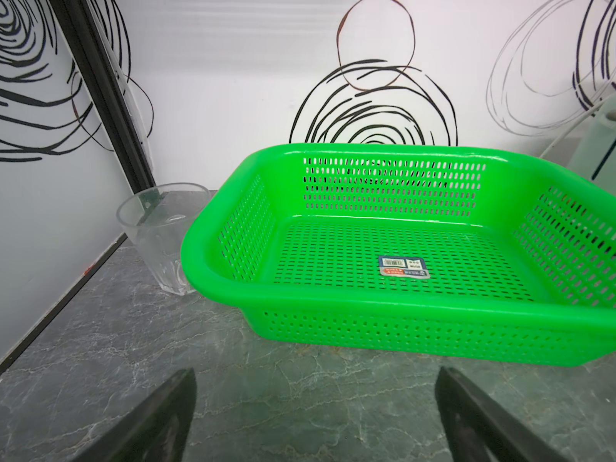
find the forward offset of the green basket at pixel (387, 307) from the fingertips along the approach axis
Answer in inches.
2.1 in
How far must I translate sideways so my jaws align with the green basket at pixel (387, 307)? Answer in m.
Right 0.042 m
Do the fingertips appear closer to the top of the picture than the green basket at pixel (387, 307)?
No
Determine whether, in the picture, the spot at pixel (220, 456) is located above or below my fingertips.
Below
